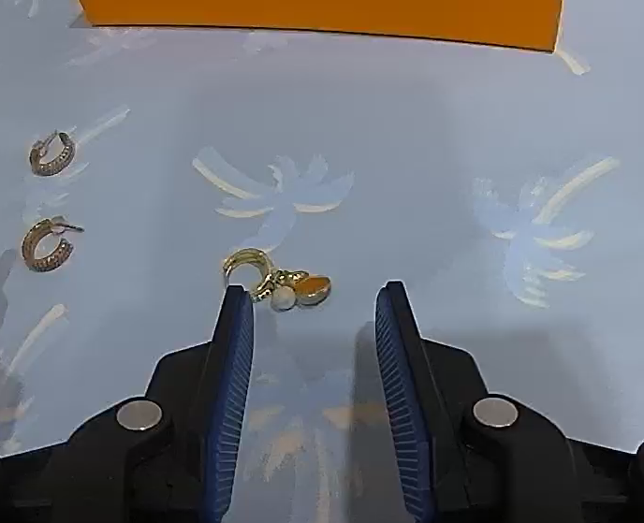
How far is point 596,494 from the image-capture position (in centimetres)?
7.0

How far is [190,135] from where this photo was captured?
0.190m

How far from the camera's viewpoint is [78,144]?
196mm

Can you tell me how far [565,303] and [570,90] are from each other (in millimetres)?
81

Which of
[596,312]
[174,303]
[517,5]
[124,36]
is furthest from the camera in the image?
[124,36]

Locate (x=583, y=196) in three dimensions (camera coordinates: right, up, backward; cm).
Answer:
(7.5, 1.7, -15.4)

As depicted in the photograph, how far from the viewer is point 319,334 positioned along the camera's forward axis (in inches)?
5.69

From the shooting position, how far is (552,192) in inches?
6.15

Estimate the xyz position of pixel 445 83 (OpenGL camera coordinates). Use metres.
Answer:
(0.042, 0.059, -0.186)

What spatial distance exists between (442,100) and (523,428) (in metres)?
0.130

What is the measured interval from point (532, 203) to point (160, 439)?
0.392 feet

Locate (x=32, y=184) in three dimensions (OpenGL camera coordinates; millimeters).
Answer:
(-104, 24, -189)

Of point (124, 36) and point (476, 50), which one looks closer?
point (476, 50)

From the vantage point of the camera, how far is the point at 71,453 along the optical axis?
0.240 ft

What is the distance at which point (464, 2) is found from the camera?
0.593ft

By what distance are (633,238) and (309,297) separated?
3.54 inches

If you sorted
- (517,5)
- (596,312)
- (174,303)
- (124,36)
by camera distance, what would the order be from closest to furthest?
1. (596,312)
2. (174,303)
3. (517,5)
4. (124,36)

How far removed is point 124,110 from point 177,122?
0.085 ft

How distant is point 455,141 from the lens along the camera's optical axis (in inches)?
6.76

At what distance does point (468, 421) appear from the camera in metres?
0.081

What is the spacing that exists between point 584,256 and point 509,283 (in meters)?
0.023

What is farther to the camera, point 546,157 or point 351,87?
point 351,87
